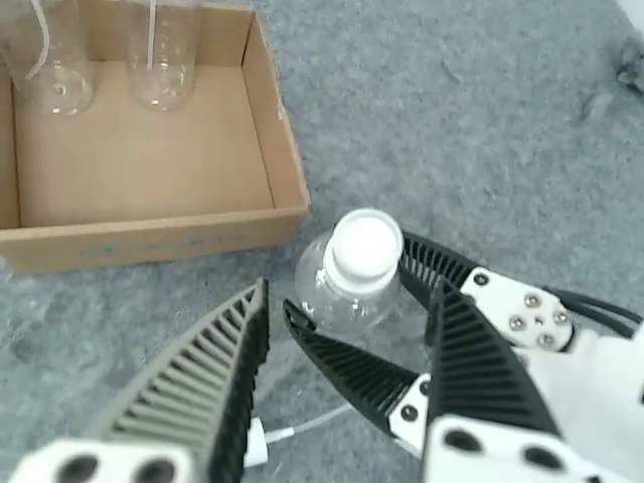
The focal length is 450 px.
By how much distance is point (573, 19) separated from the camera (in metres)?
0.54

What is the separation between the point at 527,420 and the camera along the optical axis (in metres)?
0.08

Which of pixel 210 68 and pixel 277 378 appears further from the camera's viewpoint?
pixel 210 68

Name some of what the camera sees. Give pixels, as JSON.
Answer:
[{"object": "bottle", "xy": [352, 277]}]

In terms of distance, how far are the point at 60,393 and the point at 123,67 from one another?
0.710 ft

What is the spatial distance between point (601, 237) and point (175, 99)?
0.38 m

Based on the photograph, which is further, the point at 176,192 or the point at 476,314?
the point at 176,192

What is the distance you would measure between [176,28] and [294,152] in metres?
0.12

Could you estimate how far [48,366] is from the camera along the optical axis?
0.24m

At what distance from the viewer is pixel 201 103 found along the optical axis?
32.8 cm

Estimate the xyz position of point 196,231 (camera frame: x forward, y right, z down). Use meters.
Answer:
(0.245, -0.067, -0.007)

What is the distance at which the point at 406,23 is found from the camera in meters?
0.44

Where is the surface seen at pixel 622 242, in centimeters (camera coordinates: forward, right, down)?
(41.8, 27.6, -0.2)

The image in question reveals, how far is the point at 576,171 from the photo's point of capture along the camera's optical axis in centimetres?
43.6

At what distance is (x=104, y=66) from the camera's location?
31.3cm

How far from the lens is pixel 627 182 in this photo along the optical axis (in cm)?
45.4

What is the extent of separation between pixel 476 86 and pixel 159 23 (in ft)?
0.96
